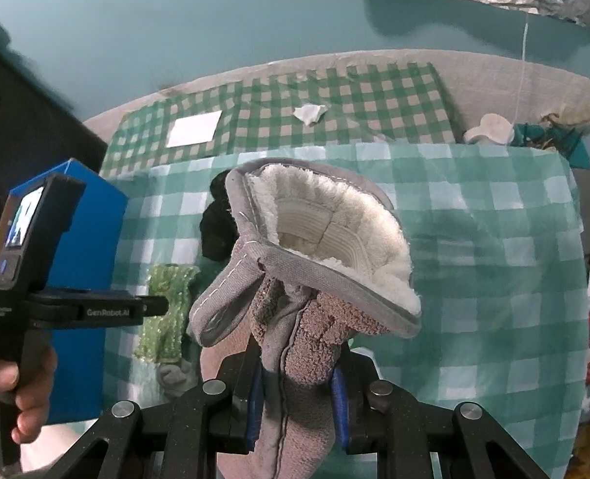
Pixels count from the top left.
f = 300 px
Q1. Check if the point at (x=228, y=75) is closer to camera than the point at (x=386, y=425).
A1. no

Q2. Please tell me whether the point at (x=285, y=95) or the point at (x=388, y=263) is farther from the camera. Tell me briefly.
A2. The farther one is the point at (x=285, y=95).

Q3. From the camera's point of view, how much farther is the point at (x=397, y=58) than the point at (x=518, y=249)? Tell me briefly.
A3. Close to 49.9 centimetres.

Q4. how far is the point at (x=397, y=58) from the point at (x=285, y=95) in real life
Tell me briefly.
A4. Around 35.0 centimetres.

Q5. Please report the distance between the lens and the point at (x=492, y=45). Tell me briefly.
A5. About 58.4 centimetres from the camera.

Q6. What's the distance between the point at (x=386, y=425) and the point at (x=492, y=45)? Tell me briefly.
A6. approx 96.6 centimetres

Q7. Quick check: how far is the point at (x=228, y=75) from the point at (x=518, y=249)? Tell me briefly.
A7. Best guess: 93.5 centimetres.

